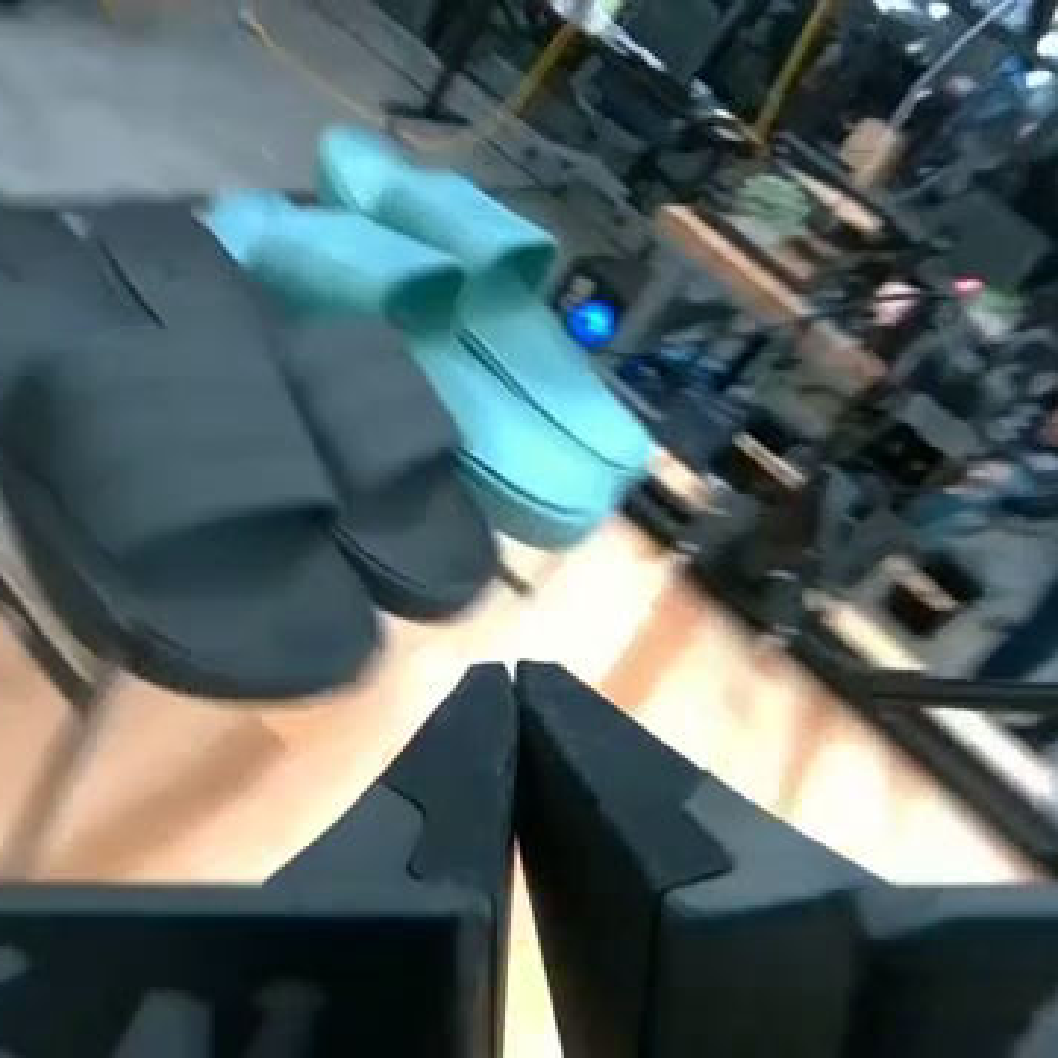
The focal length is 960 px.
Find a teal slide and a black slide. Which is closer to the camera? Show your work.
Teal slide: pixel (345, 268), depth ≈ 43.0 cm
Black slide: pixel (174, 501), depth ≈ 28.5 cm
Comparison: 28.5 < 43.0
Answer: black slide
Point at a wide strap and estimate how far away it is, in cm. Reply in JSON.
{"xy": [362, 392], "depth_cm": 36.6}
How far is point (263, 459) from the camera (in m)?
0.295
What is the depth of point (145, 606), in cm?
28.1
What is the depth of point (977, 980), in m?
0.035
